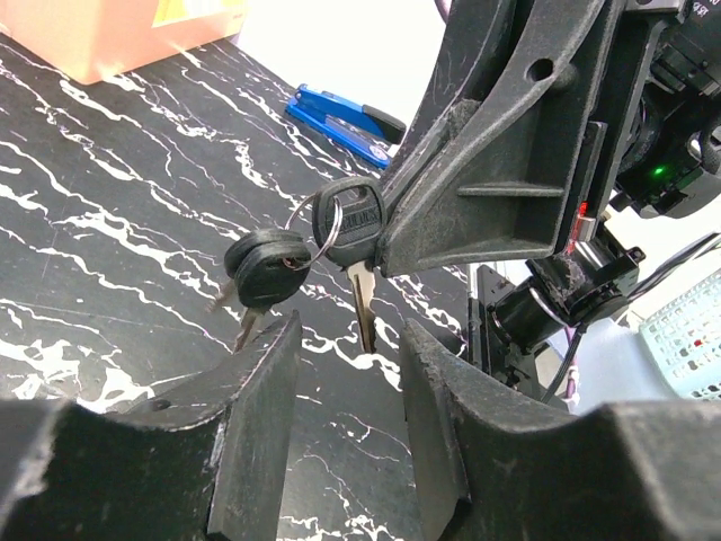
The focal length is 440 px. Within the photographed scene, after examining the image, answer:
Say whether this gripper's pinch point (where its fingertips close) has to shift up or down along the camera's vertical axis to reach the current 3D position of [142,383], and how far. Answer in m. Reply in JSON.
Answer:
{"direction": "down", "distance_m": 0.040}

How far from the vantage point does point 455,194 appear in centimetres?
13.8

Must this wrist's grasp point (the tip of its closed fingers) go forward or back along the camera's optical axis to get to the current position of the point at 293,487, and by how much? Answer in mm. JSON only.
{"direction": "forward", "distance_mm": 95}

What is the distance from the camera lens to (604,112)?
0.525ft

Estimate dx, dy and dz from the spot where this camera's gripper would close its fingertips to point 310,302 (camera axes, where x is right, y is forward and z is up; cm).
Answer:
(-3.1, 20.1, -0.4)

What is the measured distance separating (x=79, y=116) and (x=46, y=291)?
0.172m

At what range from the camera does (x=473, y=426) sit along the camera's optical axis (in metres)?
0.061

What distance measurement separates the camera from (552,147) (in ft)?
0.513

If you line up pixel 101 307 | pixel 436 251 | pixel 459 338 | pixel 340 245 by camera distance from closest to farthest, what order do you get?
pixel 340 245
pixel 436 251
pixel 101 307
pixel 459 338

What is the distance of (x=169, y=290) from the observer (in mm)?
285

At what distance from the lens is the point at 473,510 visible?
0.205ft

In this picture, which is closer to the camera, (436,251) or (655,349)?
(436,251)

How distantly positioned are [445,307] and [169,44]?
398mm

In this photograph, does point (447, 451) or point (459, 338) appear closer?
point (447, 451)

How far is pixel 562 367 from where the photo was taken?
423 millimetres

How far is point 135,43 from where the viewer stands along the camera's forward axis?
39.9 centimetres

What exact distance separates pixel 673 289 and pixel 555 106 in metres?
0.765

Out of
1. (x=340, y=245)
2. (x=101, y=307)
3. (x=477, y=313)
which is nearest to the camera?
(x=340, y=245)

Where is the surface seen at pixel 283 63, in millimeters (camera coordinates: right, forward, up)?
(-98, 624, 298)

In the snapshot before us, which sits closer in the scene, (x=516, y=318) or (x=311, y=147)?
(x=516, y=318)

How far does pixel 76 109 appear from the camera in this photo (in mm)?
343

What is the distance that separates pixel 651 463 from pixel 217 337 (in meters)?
0.275

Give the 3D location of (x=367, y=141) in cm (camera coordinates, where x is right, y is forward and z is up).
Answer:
(2.1, 59.9, 17.9)

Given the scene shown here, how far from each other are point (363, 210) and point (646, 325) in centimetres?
78.4

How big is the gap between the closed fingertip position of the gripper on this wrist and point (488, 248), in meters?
0.057

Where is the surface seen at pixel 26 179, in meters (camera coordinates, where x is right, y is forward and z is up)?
(-0.208, 0.278, 0.060)

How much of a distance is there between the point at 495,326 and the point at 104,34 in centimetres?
44.4
